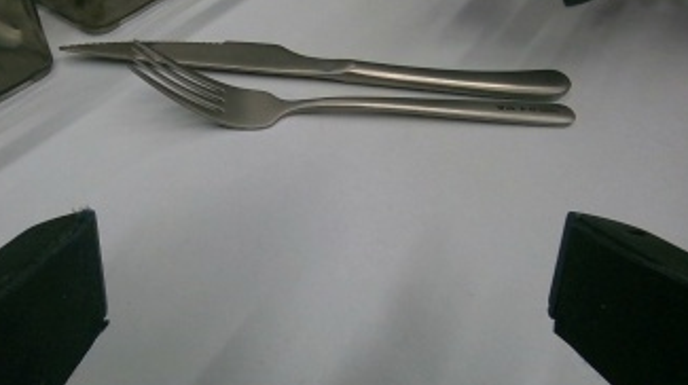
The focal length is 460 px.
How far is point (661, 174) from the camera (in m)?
0.192
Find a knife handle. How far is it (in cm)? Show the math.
Pixel: (534, 85)
Edge pixels: (329, 75), (568, 86)
Size in the image = sqrt((568 - 329)**2 + (86 - 75)**2) = 239 px
Actual size ~ 11.3 cm
Depth = focal length * actual size / size in the image = 460 * 11.3 / 239 = 21.7 cm
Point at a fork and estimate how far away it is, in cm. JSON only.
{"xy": [244, 108], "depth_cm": 19.1}
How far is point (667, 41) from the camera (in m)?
0.258
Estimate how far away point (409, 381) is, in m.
0.131
